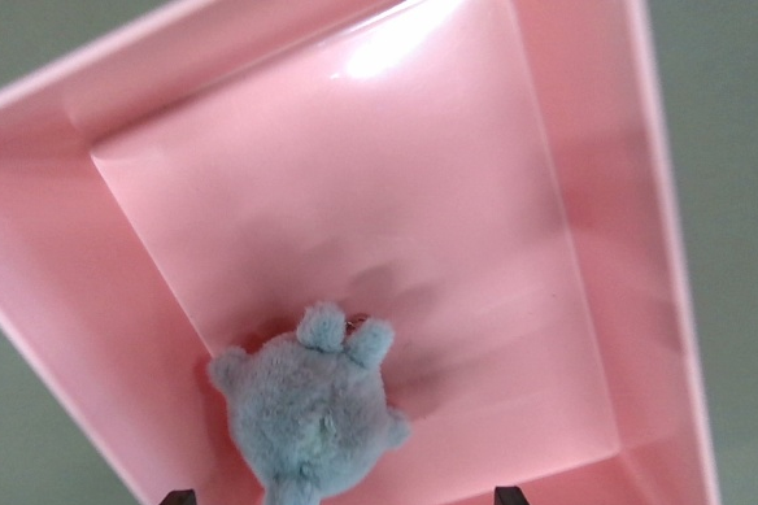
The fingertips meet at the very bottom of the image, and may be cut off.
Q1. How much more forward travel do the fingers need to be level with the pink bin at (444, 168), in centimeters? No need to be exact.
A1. 11 centimetres

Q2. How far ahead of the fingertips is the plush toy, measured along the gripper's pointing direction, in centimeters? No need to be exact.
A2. 8 centimetres

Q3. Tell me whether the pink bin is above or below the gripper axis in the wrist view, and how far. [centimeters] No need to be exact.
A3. 12 centimetres up

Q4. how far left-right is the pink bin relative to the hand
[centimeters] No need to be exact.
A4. 4 centimetres to the right

